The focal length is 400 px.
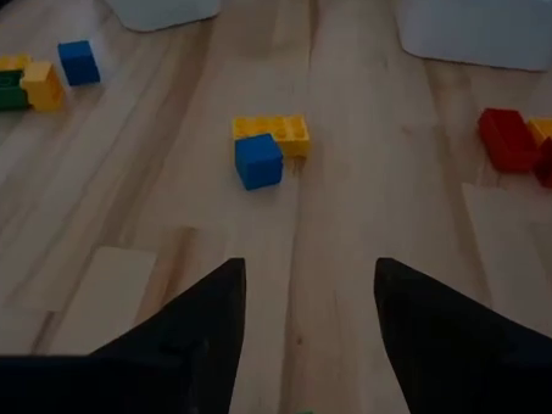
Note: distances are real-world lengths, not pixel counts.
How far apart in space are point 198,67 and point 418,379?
0.411 m

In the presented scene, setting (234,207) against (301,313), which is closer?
(301,313)

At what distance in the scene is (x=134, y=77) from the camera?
40.9 centimetres

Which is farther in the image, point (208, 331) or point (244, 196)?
point (244, 196)

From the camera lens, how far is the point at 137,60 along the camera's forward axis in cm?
43.0

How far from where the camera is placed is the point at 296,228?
29.6 cm

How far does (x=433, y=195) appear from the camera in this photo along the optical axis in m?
0.326

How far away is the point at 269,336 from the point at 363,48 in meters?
0.378

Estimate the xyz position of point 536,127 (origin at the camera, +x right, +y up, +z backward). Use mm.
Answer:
(238, 73, -356)

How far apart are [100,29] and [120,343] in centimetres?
50.2

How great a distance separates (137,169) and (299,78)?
8.01 inches

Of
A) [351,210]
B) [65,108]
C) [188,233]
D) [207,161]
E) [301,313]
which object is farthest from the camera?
[65,108]

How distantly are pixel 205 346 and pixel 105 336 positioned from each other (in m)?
0.196

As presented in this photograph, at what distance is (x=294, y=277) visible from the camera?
269 millimetres

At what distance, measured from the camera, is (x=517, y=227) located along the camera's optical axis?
0.310 meters

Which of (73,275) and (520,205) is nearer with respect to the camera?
(73,275)

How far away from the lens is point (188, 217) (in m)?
0.296

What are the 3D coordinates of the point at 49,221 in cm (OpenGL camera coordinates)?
(-16.5, -1.0, -28.6)

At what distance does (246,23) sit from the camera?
49.9cm

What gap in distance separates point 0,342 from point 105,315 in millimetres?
58

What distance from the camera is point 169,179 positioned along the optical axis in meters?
0.319

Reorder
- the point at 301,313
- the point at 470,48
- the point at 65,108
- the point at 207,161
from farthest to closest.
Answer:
the point at 470,48, the point at 65,108, the point at 207,161, the point at 301,313

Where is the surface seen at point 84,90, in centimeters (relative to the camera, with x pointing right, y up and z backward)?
(-18.9, 11.5, -39.0)
